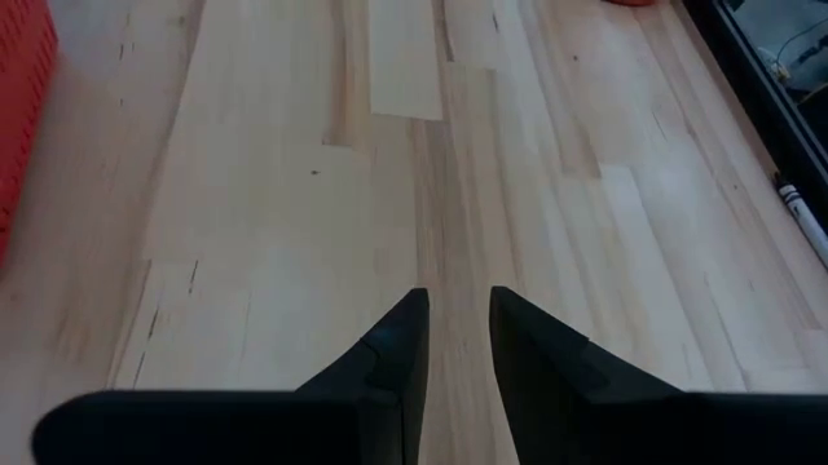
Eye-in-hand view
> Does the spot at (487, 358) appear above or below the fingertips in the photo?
below
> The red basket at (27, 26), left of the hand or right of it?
left
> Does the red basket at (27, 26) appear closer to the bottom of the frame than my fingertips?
no
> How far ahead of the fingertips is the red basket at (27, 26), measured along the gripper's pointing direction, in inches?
3.5
